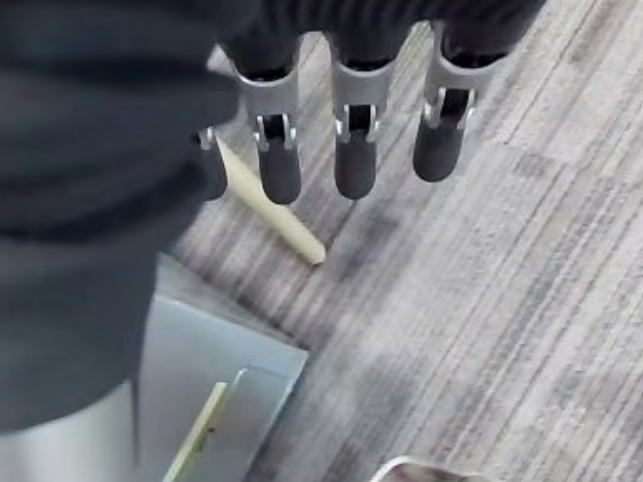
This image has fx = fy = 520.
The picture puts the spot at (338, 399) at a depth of 21.0 in.
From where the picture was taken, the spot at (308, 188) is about 25.7 in away.
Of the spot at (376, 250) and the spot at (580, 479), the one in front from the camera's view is the spot at (580, 479).
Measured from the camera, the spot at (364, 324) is 21.9 in away.
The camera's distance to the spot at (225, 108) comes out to 2.7 in.
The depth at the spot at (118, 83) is 2.1 in.
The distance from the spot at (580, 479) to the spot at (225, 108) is 19.6 in.
